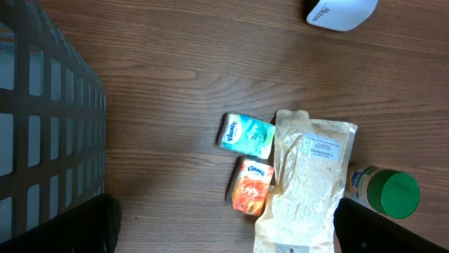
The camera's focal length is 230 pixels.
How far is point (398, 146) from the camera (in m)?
0.42
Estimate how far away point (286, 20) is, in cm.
37.1
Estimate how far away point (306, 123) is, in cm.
34.5
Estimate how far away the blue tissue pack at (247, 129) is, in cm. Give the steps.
Physical size ≈ 5.6 cm
Edges: (241, 153), (251, 116)
Size in pixels = √((251 − 241)² + (153 − 116)²) = 38 px
Distance from the camera = focal length × physical size / size in pixels = 230 × 5.6 / 38 = 33.9 cm
